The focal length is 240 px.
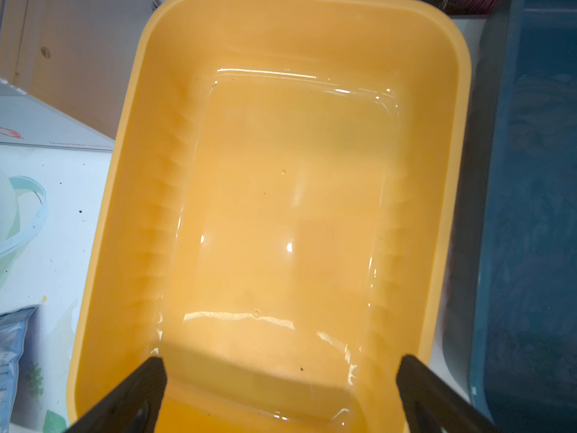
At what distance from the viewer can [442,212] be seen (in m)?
0.160

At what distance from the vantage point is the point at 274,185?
24.5cm

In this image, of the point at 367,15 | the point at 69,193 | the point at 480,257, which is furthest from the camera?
the point at 69,193

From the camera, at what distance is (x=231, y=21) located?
210mm

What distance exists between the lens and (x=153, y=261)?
23.5cm

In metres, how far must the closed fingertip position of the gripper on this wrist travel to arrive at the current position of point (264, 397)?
0.172

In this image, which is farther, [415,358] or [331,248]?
[331,248]

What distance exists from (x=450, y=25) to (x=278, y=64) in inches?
5.54

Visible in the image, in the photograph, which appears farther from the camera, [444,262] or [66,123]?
[66,123]

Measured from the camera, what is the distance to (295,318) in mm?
231

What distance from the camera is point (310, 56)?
0.762ft

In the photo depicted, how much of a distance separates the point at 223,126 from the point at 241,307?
173mm

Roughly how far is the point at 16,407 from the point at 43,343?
73mm

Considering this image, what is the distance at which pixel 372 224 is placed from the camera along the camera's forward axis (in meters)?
0.233

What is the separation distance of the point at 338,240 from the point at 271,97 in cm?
15.0

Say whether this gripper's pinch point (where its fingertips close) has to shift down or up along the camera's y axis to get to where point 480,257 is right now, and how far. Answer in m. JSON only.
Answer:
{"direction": "up", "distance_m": 0.030}

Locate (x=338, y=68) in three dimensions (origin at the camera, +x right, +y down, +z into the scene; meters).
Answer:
(0.047, -0.130, 0.235)

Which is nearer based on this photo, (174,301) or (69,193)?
(174,301)

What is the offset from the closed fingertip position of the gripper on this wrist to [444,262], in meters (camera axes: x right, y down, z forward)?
(0.102, -0.027, 0.065)

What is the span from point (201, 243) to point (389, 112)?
0.220m

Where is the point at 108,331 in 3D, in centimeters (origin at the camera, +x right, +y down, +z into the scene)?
(-15.1, 9.0, 19.4)

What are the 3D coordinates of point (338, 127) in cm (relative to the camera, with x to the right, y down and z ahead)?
(4.9, -8.1, 24.2)

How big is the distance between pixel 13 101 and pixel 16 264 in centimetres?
20.5

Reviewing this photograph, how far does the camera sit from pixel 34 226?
27.1 centimetres

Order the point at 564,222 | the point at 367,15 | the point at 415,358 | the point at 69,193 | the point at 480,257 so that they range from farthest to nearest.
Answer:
the point at 69,193
the point at 564,222
the point at 367,15
the point at 480,257
the point at 415,358

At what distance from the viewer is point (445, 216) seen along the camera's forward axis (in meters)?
0.160

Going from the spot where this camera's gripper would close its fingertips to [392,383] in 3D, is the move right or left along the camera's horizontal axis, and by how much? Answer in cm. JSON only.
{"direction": "right", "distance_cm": 7.8}
